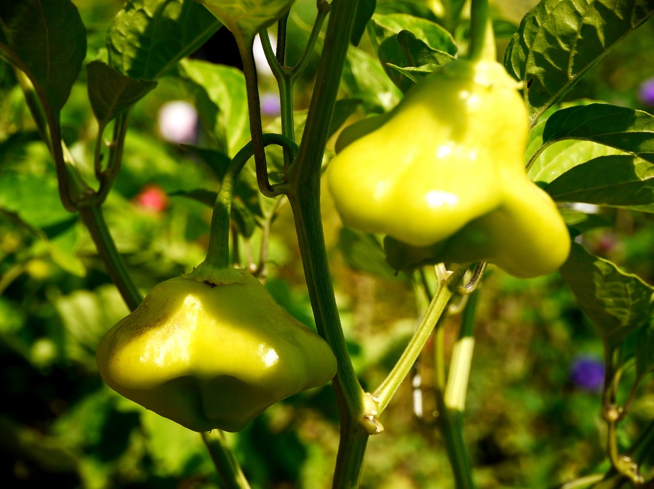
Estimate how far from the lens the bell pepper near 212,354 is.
26.8 cm
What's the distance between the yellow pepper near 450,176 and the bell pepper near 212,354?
7.4 cm
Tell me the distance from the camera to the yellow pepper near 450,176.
24.2 cm
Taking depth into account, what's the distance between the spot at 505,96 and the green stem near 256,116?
6.6 cm
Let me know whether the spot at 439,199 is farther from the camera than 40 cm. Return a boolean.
False
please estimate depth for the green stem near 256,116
27.9 cm
